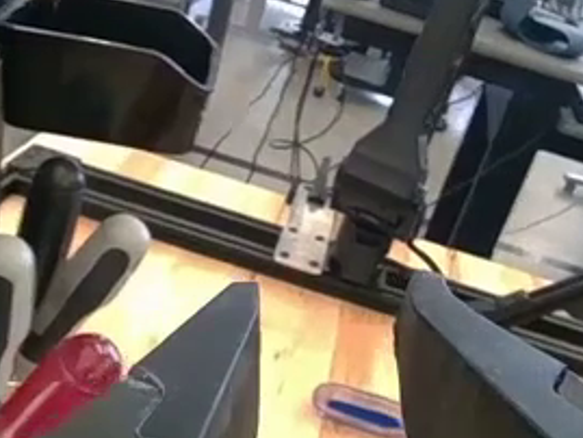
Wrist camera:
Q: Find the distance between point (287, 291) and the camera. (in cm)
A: 70.8 cm
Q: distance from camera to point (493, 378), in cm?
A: 7.5 cm
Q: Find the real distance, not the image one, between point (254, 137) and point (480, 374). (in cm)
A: 288.2 cm
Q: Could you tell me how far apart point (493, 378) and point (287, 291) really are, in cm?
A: 63.6 cm
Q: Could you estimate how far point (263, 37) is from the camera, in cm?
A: 352.6 cm
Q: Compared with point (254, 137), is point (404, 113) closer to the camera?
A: Yes
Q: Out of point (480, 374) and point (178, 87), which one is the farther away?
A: Point (178, 87)
